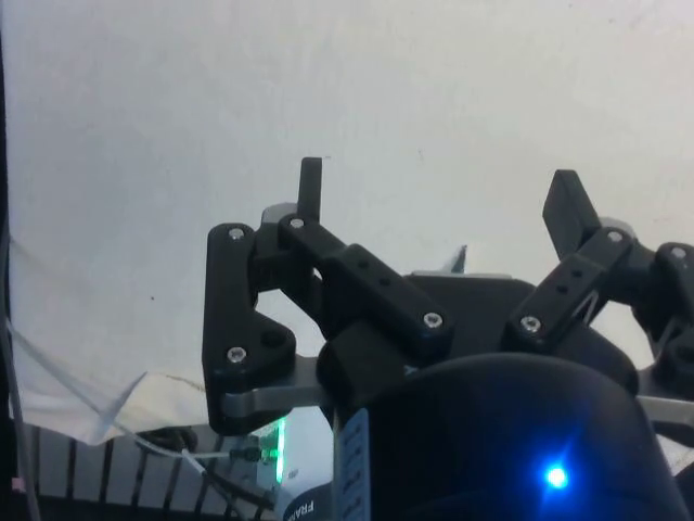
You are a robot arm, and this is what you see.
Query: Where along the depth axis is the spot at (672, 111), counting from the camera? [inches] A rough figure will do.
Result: 20 inches
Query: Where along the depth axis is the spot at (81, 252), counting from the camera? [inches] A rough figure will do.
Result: 23 inches
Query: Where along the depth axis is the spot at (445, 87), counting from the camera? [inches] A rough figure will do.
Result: 19 inches
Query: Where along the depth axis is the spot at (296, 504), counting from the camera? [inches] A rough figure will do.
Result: 24 inches
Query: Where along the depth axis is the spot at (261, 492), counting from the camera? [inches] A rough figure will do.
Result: 34 inches
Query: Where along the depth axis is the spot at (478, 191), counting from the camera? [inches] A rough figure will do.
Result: 21 inches
